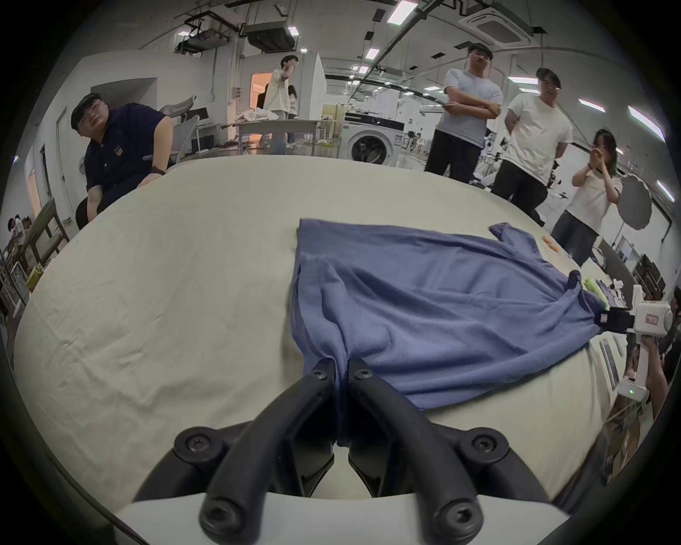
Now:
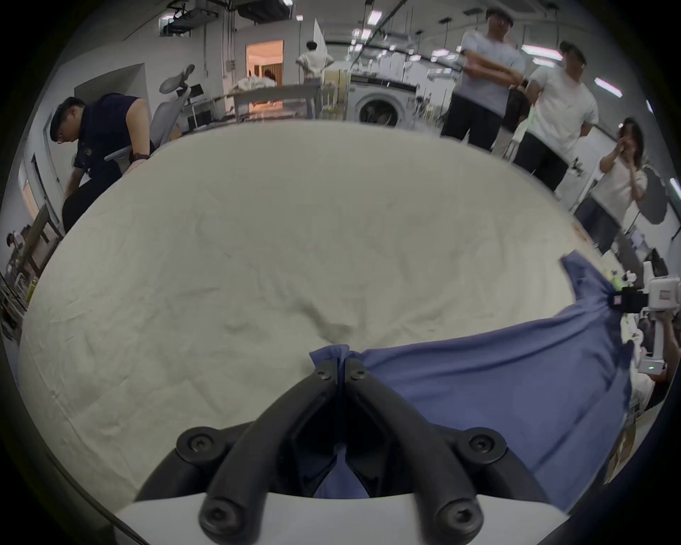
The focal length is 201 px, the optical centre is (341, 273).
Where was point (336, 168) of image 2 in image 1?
[324, 196]
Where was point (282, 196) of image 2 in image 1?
[284, 212]
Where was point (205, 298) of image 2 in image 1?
[231, 267]
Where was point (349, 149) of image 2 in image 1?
[336, 182]
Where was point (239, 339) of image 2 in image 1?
[253, 289]
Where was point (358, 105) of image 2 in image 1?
[350, 141]
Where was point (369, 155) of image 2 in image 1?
[351, 187]
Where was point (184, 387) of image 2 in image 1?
[209, 317]
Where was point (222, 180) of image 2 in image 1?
[238, 198]
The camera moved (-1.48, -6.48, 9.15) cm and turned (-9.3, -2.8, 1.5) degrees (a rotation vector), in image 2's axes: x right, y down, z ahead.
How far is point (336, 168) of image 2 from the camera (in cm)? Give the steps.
In image 1: (324, 196)
Lens distortion: too large to triangulate
Depth: about 31.6 cm
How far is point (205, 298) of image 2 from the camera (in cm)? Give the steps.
In image 1: (231, 267)
Lens distortion: too large to triangulate
Depth: about 14.9 cm
